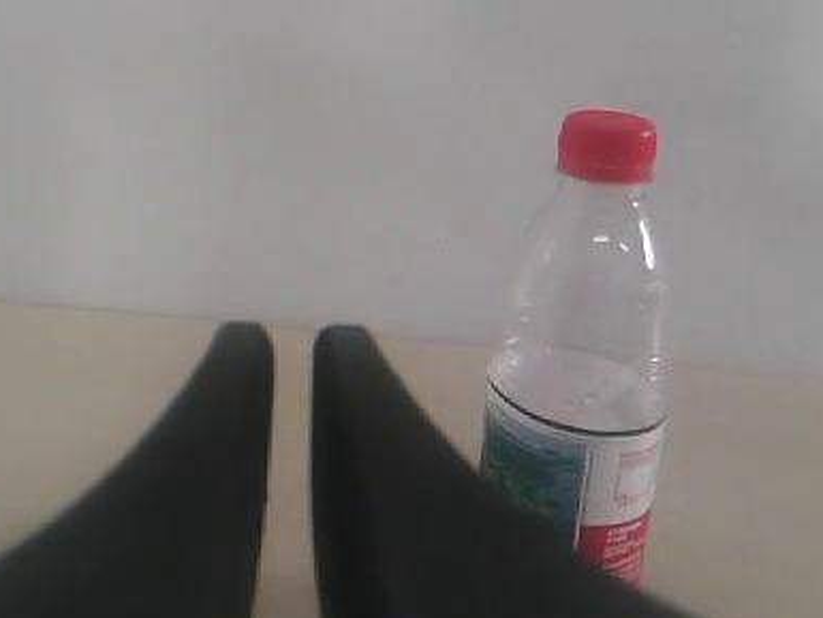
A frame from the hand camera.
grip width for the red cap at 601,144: 3.3 centimeters
